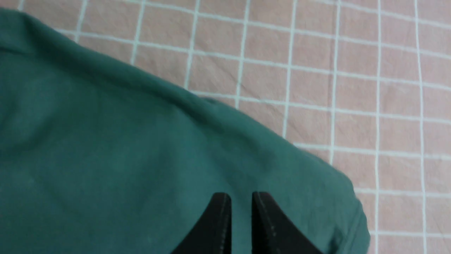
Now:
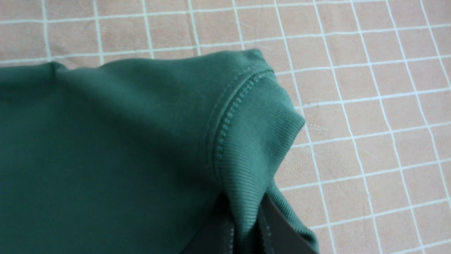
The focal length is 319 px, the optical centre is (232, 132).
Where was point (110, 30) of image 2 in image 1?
[255, 38]
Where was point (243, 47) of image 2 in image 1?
[378, 84]
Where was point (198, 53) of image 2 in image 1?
[334, 80]
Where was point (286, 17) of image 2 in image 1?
[426, 64]
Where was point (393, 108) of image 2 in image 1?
out of view
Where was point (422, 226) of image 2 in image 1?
out of view
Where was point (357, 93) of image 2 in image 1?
out of view
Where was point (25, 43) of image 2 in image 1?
[173, 31]
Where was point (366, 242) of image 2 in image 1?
out of view
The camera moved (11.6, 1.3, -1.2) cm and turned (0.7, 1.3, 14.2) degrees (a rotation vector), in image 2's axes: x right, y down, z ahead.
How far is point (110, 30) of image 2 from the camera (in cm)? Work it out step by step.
Same point in image 1: (255, 38)
Lens distortion: small
Without the rotation = (255, 38) rotated by (-0.7, -1.3, -14.2) degrees = (225, 40)
Parallax in x = 225 - 110 = 115 px
Pixels from centre = 225 - 232 = -7 px
Depth = (focal length · move right - pixels from centre · move ahead) / parallax = (319 · 11.6 - (-7) · (-1.2)) / 115 = (3700.4 - 8.4) / 115 = 3692 / 115 = 32.1 cm
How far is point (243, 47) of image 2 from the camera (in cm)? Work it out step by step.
Same point in image 1: (378, 84)
Lens distortion: small
Without the rotation = (378, 84) rotated by (-0.7, -1.3, -14.2) degrees = (354, 55)
Parallax in x = 354 - 243 = 111 px
Pixels from centre = 354 - 232 = 122 px
Depth = (focal length · move right - pixels from centre · move ahead) / parallax = (319 · 11.6 - 122 · (-1.2)) / 111 = (3700.4 - (-146.4)) / 111 = 3846.8 / 111 = 34.7 cm
